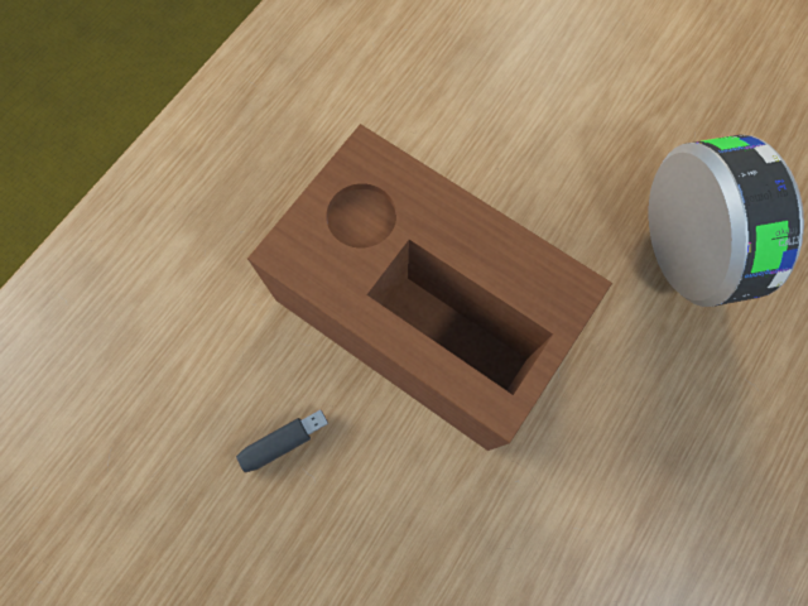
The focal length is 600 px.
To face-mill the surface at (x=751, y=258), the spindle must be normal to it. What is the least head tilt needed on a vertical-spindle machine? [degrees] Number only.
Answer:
46
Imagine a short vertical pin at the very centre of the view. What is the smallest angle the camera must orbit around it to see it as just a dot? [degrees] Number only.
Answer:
17
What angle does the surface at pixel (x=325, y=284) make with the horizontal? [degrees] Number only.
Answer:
0
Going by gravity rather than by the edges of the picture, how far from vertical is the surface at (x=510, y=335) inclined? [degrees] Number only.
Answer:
0
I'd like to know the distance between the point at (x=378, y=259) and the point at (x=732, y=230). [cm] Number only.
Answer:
16
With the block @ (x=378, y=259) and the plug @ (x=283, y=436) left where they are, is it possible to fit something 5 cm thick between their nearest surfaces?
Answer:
no
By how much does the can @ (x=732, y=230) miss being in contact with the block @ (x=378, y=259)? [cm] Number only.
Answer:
6
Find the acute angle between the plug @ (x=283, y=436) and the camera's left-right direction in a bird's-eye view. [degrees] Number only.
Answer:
30
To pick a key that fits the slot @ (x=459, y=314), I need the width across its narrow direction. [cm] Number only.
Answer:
3
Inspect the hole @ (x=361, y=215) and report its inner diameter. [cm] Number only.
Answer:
3
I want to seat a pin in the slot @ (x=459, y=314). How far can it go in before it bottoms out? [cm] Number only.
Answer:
6
